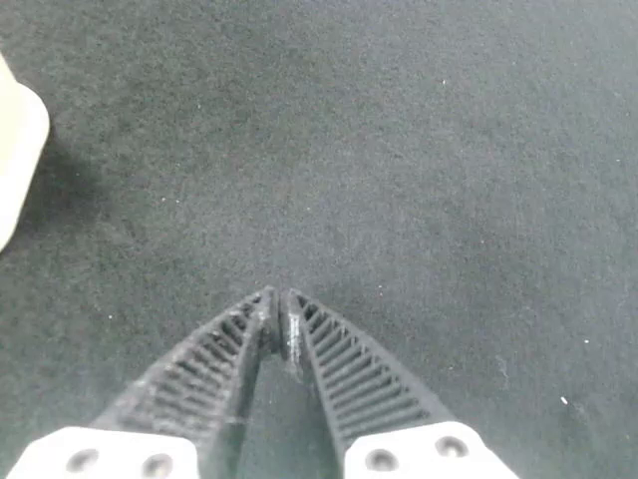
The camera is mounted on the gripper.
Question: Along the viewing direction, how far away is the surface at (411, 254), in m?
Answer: Approximately 0.205 m.

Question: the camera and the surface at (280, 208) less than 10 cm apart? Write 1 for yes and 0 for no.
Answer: 0

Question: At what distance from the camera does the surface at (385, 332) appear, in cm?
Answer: It's about 18.9 cm away.

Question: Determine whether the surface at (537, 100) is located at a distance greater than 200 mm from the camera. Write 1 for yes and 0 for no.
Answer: 1

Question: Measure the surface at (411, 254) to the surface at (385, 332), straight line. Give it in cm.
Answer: They're about 3.8 cm apart.

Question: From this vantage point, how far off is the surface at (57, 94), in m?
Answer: It's 0.181 m away.

